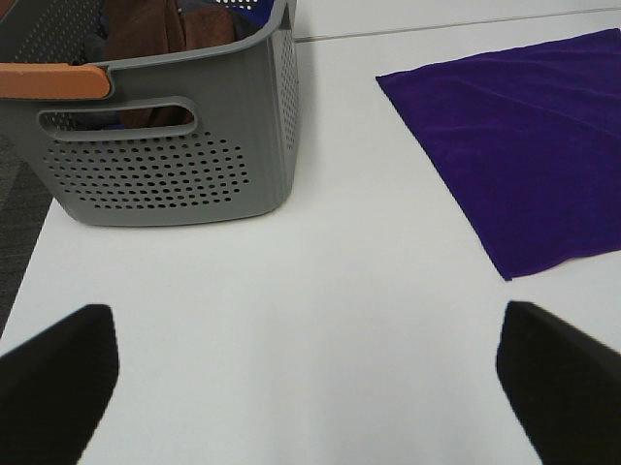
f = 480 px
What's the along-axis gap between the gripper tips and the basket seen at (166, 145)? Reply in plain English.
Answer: The axial distance from the jaws to the basket seen at (166, 145) is 28.6 cm.
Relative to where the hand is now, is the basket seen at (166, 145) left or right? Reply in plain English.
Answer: From the hand's current position, the basket seen at (166, 145) is to the left.
